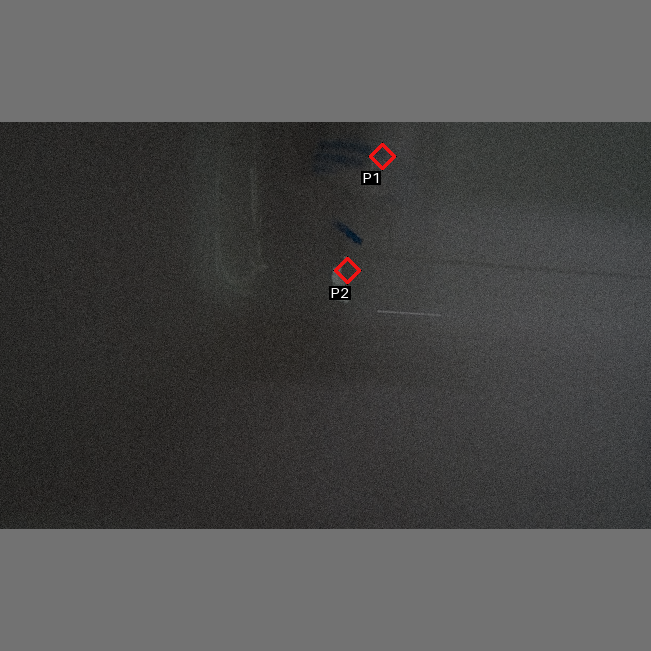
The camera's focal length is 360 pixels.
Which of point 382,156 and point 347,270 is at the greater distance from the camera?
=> Point 347,270.
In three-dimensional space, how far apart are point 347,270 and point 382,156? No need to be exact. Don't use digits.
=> Five centimetres.
